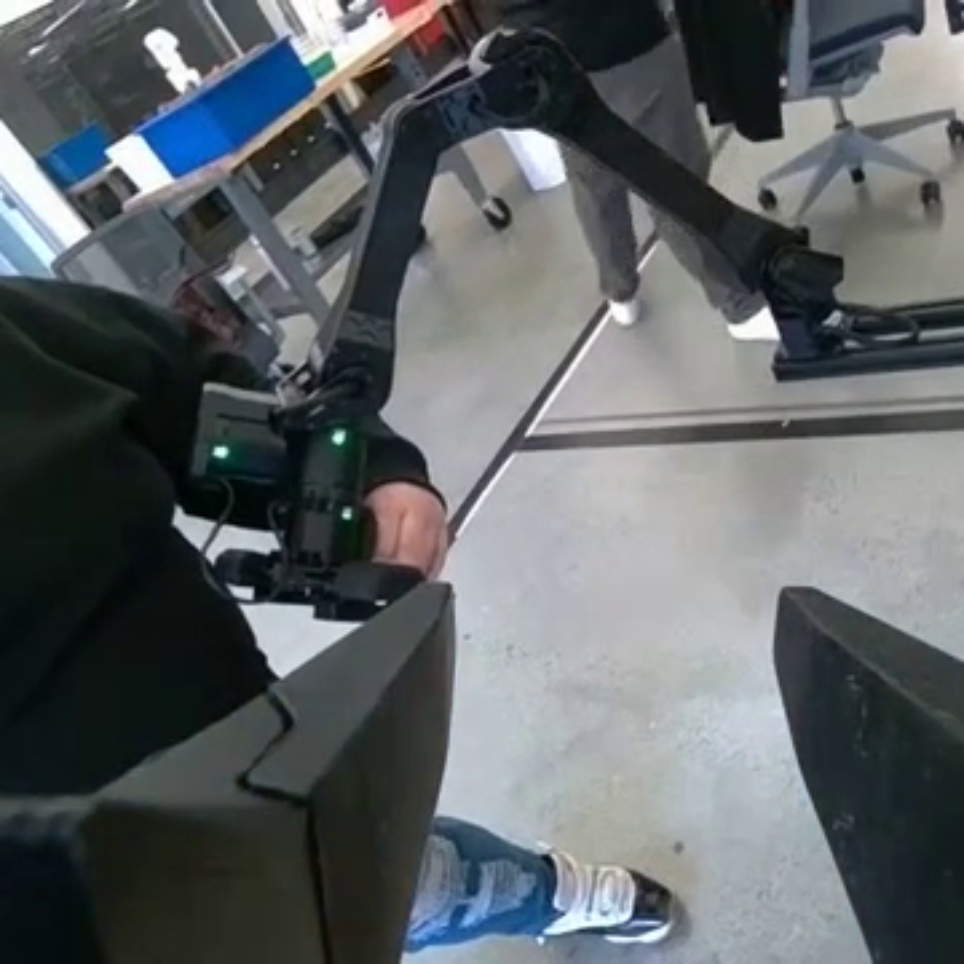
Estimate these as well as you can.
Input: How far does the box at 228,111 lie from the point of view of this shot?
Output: 3.052 metres
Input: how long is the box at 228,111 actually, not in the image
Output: 0.648 metres
